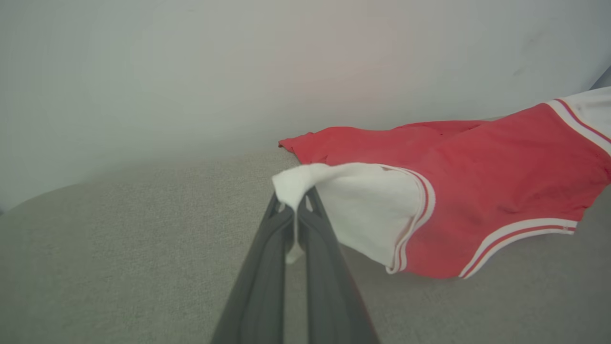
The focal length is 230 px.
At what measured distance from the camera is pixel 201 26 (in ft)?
1.218

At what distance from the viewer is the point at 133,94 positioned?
1.375 feet

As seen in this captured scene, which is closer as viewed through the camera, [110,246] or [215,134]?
[110,246]

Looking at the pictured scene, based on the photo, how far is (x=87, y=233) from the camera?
254mm

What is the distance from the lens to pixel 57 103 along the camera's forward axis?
1.309ft

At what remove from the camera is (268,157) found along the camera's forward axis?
1.212 ft

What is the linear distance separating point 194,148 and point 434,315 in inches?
20.02

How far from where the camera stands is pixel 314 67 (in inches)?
17.89

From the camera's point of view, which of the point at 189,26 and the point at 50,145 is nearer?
the point at 189,26

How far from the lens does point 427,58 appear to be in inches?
19.43

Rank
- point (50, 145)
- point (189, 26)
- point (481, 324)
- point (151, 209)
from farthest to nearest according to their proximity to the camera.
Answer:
point (50, 145) > point (189, 26) > point (151, 209) > point (481, 324)

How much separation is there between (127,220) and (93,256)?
0.048 meters

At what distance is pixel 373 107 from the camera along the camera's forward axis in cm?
54.6

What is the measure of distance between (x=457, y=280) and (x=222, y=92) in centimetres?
45.7

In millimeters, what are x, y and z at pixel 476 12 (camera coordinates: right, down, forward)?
(338, -298, 448)

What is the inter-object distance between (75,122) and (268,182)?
0.416 metres

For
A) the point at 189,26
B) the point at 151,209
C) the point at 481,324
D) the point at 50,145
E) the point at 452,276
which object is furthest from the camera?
the point at 50,145

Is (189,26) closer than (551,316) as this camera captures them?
No

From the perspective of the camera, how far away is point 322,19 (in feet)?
1.320

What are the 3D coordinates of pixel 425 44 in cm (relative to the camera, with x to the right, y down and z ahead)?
(24.3, -24.1, 47.1)

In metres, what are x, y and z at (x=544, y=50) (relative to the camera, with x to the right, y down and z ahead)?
(0.589, -0.276, 0.546)

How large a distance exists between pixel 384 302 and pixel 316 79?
0.399 meters

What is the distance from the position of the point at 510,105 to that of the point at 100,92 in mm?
975
